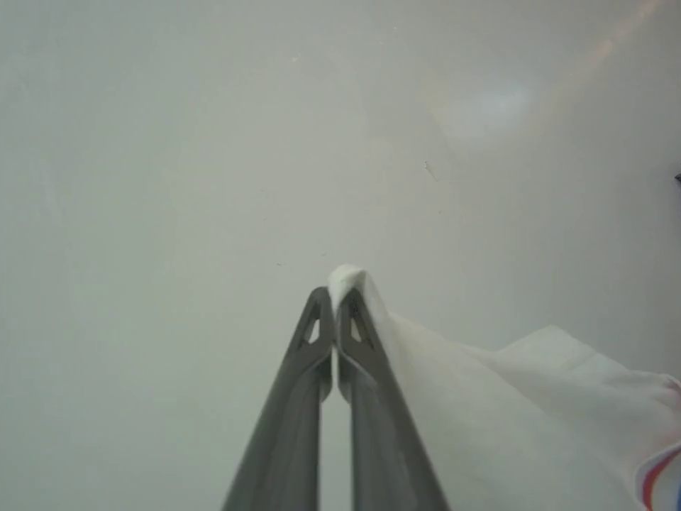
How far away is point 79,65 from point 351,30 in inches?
20.92

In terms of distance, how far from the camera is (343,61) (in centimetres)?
74.4

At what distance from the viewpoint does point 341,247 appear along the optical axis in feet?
1.980

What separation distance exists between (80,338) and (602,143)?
3.821 feet

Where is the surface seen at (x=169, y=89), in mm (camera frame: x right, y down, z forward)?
(-301, -292, 621)

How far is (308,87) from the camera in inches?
27.54

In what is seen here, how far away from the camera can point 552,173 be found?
31.01 inches

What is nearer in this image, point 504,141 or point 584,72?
point 504,141

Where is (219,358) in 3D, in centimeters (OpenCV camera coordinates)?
(-17.4, 14.9, 49.5)

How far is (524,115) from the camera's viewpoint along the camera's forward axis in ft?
2.714

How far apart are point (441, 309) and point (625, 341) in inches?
16.60

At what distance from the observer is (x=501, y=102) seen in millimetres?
822

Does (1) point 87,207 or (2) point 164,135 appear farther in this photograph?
(2) point 164,135

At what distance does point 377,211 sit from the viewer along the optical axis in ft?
2.117

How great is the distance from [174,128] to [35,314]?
0.350 meters

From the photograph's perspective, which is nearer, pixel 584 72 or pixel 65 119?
pixel 65 119

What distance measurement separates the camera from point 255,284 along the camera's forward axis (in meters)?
0.545
